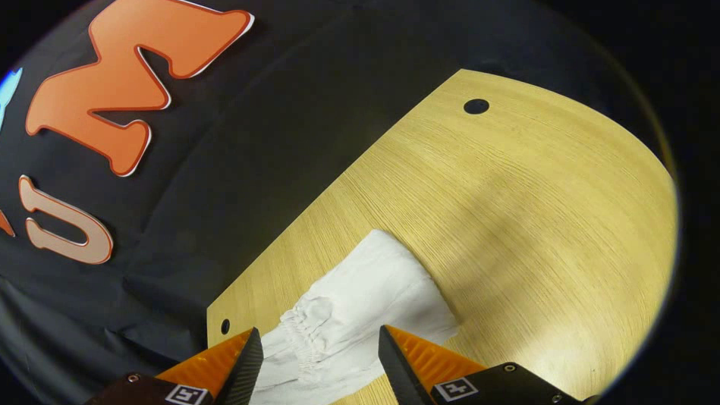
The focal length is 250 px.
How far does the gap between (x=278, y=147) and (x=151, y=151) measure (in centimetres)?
22.3

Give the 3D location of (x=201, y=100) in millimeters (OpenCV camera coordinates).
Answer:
(-221, -183, 273)

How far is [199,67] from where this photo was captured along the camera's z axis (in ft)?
0.774

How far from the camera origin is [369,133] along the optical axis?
0.477 m

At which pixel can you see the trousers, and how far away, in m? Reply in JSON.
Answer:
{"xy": [348, 321], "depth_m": 0.293}

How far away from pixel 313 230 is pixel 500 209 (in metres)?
0.351

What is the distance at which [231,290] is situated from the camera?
561 mm

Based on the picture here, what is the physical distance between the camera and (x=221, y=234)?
45.6cm

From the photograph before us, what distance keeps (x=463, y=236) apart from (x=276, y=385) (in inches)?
16.15

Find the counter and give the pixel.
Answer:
(539, 222)

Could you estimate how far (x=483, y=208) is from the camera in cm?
30.0

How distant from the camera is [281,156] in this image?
414mm

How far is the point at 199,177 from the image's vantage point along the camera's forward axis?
0.351 metres

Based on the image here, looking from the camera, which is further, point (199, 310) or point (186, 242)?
point (199, 310)

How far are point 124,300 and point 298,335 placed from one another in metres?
0.575

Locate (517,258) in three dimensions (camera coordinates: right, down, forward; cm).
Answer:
(19.2, 6.6, 23.8)

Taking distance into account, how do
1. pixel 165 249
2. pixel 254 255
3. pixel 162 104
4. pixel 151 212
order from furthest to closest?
pixel 254 255 → pixel 165 249 → pixel 151 212 → pixel 162 104

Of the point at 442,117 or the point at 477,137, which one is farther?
the point at 442,117

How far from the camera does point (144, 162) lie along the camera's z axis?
27.4 cm
